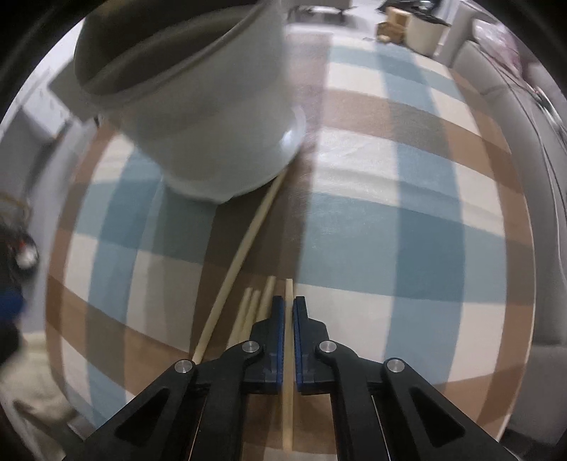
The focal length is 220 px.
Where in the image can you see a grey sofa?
(496, 82)

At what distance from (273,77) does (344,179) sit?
8.8cm

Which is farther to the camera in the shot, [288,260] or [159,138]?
[288,260]

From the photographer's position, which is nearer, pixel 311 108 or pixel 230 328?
pixel 230 328

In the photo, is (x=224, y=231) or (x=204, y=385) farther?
(x=224, y=231)

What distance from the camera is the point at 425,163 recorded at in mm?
148

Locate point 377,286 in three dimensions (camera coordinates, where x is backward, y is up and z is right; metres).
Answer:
(-0.129, -0.025, 0.056)

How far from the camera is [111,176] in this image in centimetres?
16.5

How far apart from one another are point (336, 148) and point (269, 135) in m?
0.07

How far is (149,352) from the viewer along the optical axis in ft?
0.41

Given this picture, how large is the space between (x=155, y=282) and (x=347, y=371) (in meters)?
0.14

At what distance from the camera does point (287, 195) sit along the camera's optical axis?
146mm

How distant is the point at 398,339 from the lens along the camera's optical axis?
4.72 inches

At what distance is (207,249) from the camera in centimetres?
14.0

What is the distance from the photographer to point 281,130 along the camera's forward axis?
0.12 m

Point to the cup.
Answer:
(213, 117)

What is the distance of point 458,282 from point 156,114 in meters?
0.20

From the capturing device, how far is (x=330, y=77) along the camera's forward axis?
6.95 inches

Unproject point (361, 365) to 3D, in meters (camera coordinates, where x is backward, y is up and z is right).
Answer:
(-0.066, -0.042, 0.026)
